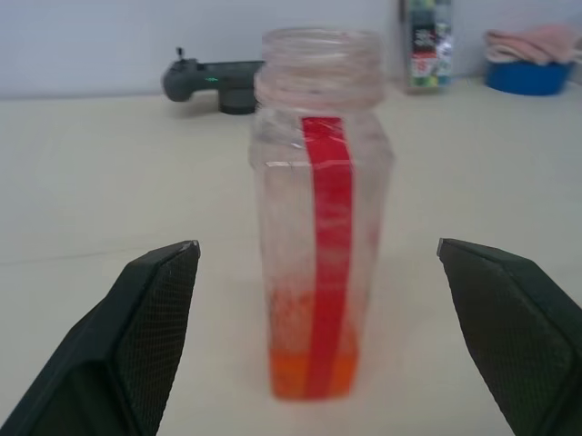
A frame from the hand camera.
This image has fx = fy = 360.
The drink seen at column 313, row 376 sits 6.7 inches from the camera.
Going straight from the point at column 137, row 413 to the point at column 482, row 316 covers 2.9 inches.
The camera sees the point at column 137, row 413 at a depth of 2.5 inches.
